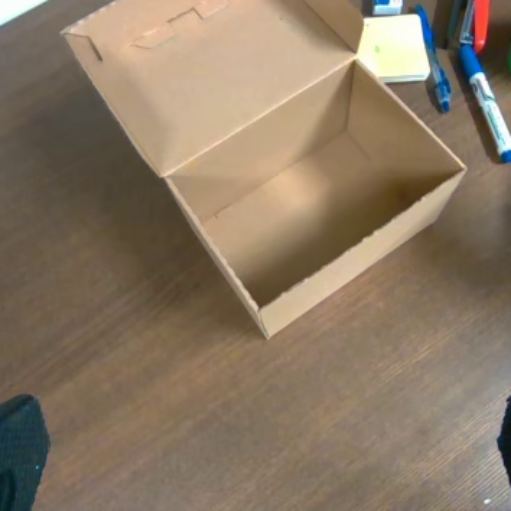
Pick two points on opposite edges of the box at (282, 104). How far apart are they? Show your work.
Real size ≈ 18.8 cm
Edge pixels: (166, 184), (354, 55)
Size in the image = √((354 - 166)² + (184 - 55)²) = 228 px
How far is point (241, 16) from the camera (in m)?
0.407
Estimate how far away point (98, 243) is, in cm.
45.5
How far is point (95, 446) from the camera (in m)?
0.392
